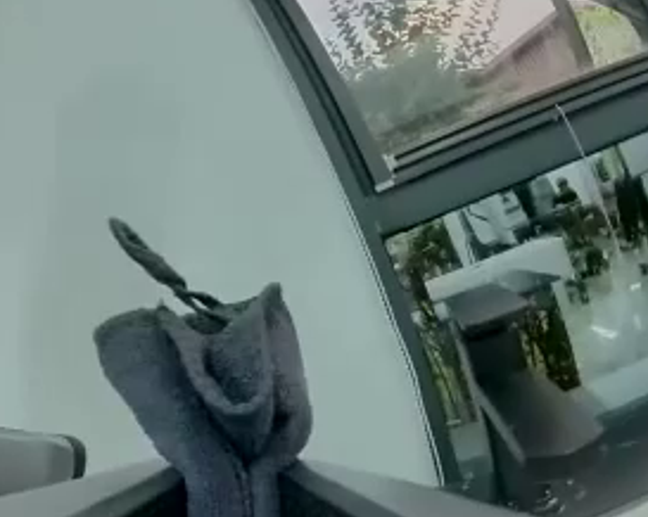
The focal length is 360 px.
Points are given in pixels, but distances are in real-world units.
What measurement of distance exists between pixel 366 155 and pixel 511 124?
0.834 ft

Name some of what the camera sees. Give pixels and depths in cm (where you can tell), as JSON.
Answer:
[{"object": "faucet", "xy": [528, 375]}, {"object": "dark grey cloth", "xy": [212, 492], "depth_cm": 7.6}]

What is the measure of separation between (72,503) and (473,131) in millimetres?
685

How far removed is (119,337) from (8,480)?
9.4 centimetres

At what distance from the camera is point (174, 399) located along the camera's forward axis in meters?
0.083

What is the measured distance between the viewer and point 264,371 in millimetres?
90

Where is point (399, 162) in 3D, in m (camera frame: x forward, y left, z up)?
(0.628, -0.135, 0.167)

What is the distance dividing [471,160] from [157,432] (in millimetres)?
639

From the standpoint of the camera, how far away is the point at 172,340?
88mm

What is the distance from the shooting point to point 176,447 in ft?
0.255

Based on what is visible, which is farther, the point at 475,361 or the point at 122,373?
the point at 475,361

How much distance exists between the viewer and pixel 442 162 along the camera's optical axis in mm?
609

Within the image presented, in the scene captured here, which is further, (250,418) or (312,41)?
(312,41)

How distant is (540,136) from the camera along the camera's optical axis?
0.582m

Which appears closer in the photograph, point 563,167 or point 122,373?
point 122,373

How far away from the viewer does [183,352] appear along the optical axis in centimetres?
8.8

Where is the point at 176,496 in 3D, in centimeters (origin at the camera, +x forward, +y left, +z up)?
(7.3, 3.5, -6.0)

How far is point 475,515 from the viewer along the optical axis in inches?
2.47
